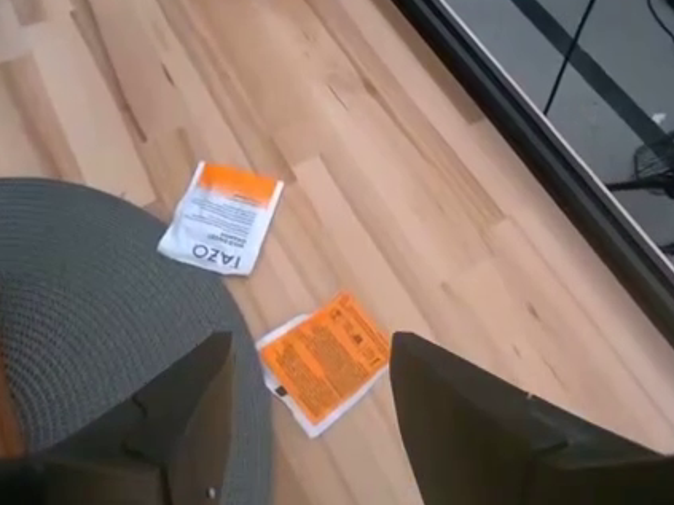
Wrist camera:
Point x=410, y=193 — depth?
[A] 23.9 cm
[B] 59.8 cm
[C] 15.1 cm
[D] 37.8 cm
D
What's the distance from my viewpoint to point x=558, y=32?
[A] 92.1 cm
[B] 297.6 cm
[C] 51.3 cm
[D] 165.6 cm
D
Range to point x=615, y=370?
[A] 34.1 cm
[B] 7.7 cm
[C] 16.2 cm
A
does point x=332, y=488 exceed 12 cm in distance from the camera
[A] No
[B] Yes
B
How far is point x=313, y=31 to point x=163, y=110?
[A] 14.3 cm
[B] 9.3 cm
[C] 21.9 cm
A
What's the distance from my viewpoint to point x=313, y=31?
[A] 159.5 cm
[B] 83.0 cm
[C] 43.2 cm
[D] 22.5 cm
C
